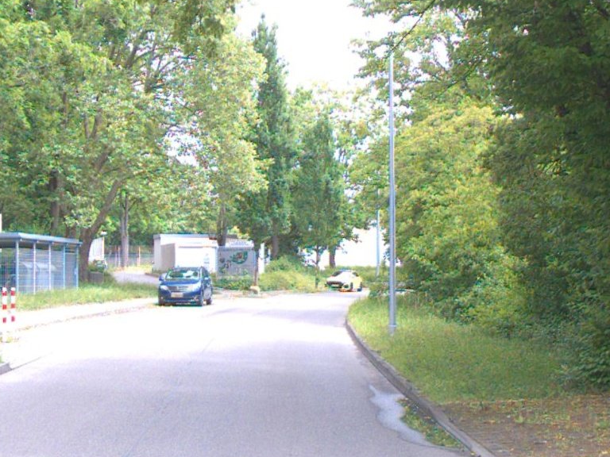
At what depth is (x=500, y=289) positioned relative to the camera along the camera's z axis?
1127 inches

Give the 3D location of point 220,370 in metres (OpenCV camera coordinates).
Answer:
(-1.31, 2.10, 19.83)

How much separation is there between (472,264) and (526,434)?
19.4 metres

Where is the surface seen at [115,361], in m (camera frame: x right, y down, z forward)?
(-3.12, 2.09, 21.05)

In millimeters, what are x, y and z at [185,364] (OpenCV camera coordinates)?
(-1927, 2093, 20551)

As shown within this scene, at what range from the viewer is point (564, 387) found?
49.8 ft

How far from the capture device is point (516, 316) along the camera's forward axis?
89.9ft

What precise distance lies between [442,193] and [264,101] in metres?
33.8

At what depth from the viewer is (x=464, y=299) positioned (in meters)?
31.2

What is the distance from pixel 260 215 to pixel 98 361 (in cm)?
4711

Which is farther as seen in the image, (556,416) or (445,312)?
(445,312)

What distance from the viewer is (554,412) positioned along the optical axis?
1313 centimetres

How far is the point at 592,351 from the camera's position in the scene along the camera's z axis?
49.5 ft

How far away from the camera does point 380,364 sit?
21312mm

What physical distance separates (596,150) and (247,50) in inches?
1836

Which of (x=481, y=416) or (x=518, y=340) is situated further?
(x=518, y=340)

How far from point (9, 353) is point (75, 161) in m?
34.4

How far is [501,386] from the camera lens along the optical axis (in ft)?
51.3

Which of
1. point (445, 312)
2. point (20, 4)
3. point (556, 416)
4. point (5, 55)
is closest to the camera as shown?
point (556, 416)

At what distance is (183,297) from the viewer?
162ft

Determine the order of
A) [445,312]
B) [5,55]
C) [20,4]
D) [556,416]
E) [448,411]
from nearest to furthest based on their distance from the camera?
[556,416] → [448,411] → [445,312] → [5,55] → [20,4]

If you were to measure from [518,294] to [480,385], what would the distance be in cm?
1337

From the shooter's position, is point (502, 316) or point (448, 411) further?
point (502, 316)
